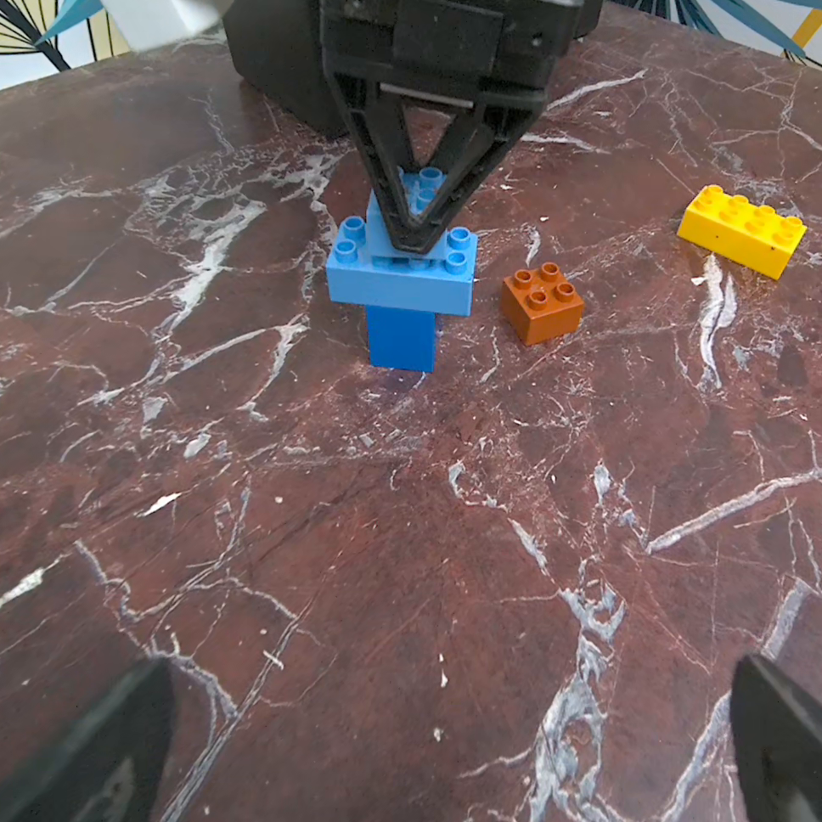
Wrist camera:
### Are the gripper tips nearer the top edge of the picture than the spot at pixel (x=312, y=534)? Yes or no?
no

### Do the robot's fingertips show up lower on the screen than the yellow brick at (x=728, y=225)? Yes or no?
yes

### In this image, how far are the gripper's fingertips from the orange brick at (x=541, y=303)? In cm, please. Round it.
21 centimetres

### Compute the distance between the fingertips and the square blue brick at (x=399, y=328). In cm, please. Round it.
18 centimetres

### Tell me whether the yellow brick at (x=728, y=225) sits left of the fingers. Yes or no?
no

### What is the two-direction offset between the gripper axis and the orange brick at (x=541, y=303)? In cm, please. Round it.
right: 5 centimetres; down: 2 centimetres

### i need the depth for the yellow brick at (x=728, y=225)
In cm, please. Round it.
34 centimetres

